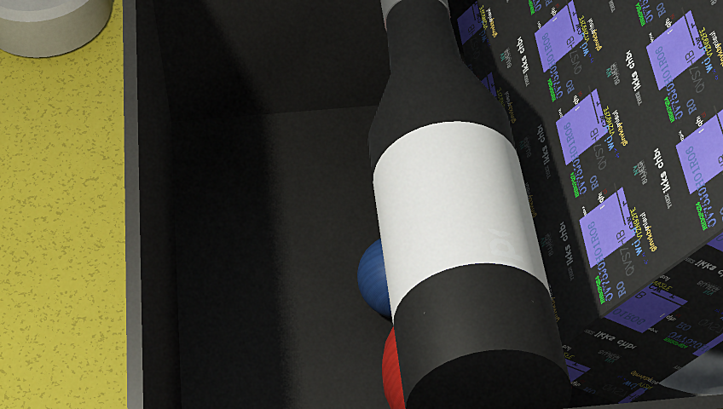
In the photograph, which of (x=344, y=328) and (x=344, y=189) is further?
(x=344, y=189)

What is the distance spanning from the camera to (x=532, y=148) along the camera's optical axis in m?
0.682

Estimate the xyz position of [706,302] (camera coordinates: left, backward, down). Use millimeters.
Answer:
(-133, -612, 38)

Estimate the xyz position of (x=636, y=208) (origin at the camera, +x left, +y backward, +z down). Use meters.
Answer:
(-0.107, -0.617, 0.001)

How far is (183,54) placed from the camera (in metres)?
0.792

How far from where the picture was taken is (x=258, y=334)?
74.7 cm

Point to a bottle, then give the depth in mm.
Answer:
(458, 231), 586 mm

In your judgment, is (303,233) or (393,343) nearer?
(393,343)

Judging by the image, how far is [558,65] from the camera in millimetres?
687

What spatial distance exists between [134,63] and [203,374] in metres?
0.172

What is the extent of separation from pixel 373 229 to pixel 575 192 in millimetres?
160

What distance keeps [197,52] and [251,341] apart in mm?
151

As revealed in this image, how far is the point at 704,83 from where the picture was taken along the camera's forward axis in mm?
610

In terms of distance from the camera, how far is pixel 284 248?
77.8cm

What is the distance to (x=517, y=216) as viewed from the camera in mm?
602

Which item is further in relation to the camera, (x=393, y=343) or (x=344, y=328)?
(x=344, y=328)

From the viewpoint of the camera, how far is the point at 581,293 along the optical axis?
62.6 centimetres

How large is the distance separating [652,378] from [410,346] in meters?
0.132
